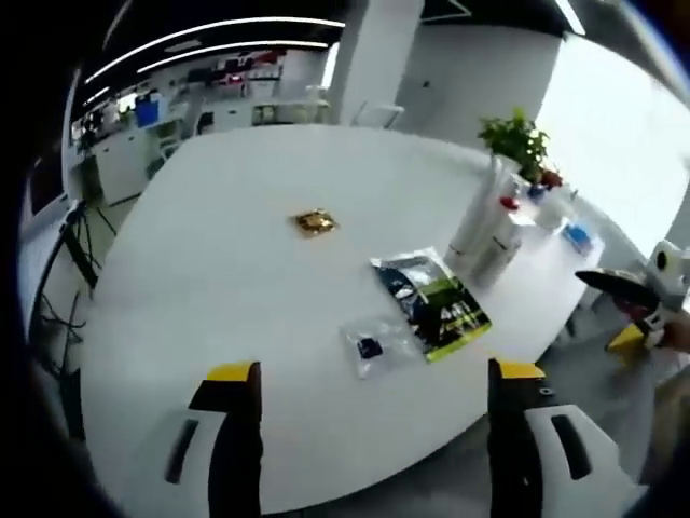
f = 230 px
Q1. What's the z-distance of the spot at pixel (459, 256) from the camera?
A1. 32.8 centimetres

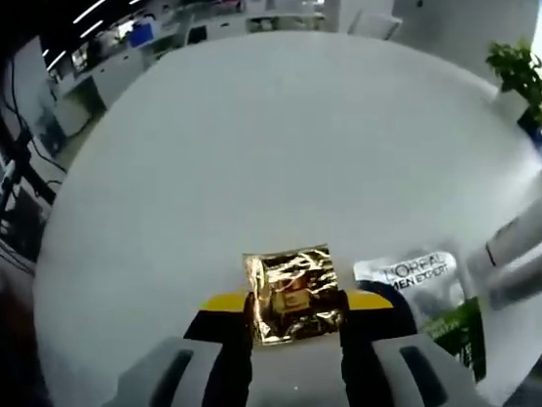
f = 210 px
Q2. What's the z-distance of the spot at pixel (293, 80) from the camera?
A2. 32.0 centimetres

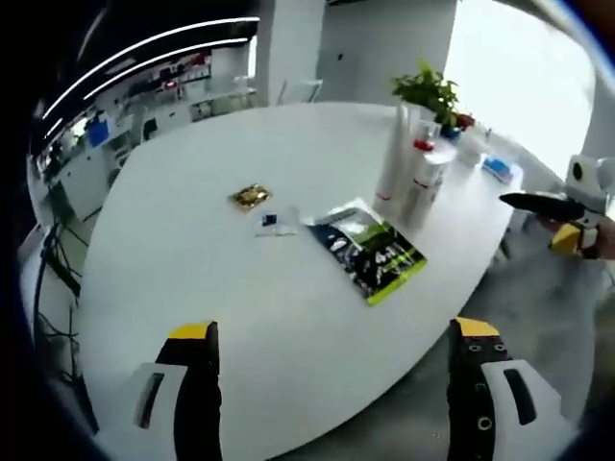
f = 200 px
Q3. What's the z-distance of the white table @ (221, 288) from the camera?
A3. 21.9 centimetres

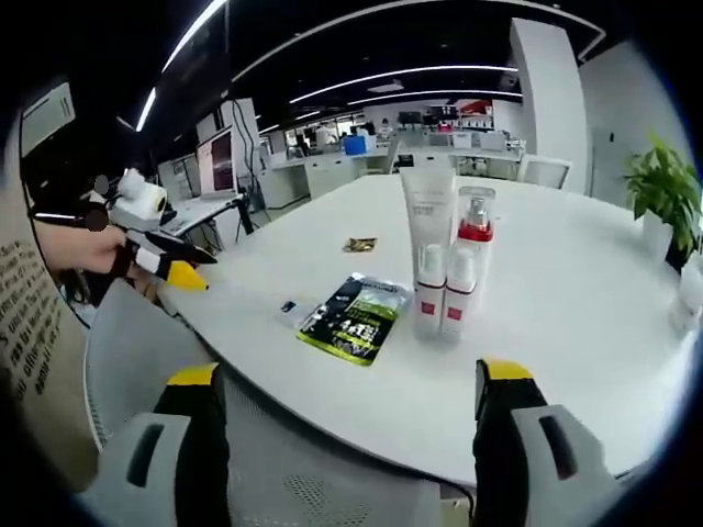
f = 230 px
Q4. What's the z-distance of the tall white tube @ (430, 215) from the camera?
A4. 23.7 centimetres

